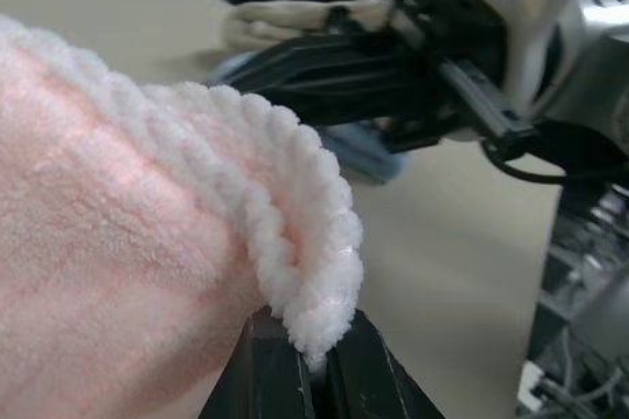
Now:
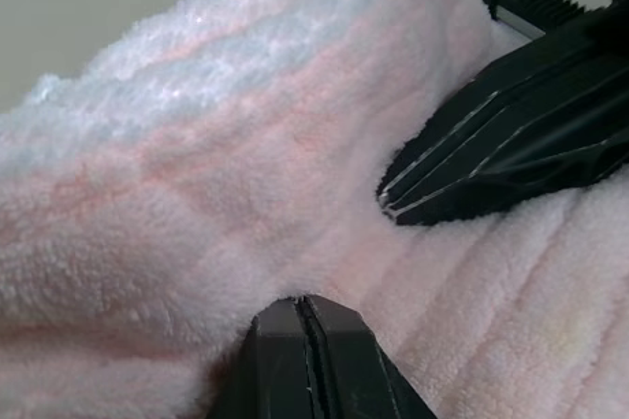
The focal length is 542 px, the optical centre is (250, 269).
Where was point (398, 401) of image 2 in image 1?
on the gripper
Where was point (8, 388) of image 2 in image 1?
out of view
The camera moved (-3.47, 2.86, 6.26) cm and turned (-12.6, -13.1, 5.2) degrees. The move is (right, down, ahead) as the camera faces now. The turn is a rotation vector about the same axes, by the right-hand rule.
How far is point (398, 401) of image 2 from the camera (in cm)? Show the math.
Same point in image 1: it moves with the camera, so can't triangulate
Depth ≈ 6.7 cm
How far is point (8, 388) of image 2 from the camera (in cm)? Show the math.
Same point in image 1: out of view, so can't triangulate
Depth ≈ 6.6 cm
